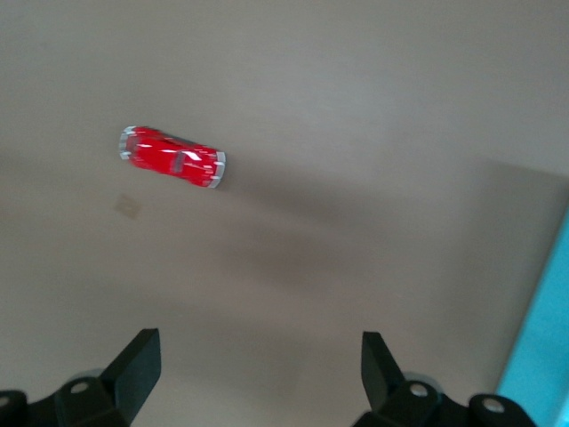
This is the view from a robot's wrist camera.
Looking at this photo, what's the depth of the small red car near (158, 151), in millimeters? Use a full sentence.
From the lens, the small red car near (158, 151) is about 370 mm away.
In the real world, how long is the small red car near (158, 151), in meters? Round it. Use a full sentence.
The estimate for the length of the small red car near (158, 151) is 0.12 m.
